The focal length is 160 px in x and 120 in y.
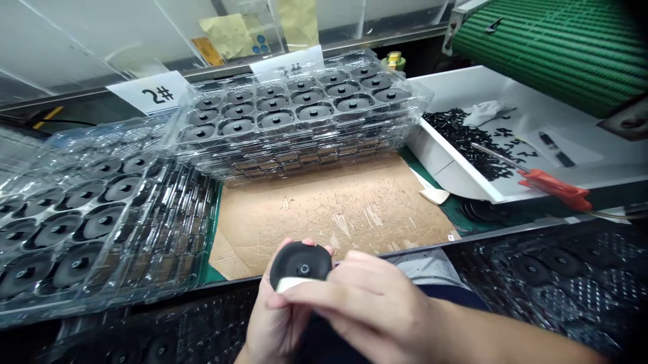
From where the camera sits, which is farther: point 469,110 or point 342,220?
point 469,110

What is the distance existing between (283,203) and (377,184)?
0.786 ft

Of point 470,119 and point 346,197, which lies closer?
point 346,197

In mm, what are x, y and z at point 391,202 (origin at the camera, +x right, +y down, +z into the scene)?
(159, 63, 356)

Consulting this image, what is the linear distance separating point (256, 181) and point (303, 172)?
13.4 cm

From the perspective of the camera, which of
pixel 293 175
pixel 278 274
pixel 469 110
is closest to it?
pixel 278 274

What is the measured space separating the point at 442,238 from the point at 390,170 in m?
0.22

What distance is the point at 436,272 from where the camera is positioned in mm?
307

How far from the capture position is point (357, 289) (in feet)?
0.35

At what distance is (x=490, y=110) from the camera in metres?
0.44

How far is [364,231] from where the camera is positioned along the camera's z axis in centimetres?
33.0

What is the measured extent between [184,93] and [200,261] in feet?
1.68

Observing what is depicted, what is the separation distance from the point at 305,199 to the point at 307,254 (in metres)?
0.22

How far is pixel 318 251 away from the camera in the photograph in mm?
174

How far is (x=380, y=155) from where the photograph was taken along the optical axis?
1.364ft

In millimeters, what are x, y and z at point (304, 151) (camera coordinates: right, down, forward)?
(-36, -87, 342)

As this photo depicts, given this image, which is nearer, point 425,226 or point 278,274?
point 278,274

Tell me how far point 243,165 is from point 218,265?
0.27m

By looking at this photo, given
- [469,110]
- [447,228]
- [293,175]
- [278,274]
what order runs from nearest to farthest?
[278,274] → [447,228] → [293,175] → [469,110]

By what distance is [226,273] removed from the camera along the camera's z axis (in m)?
0.30

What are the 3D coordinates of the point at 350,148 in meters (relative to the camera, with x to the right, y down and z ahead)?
(0.067, -0.101, 0.362)

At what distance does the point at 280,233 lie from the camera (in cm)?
34.6

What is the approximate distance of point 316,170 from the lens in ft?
1.38
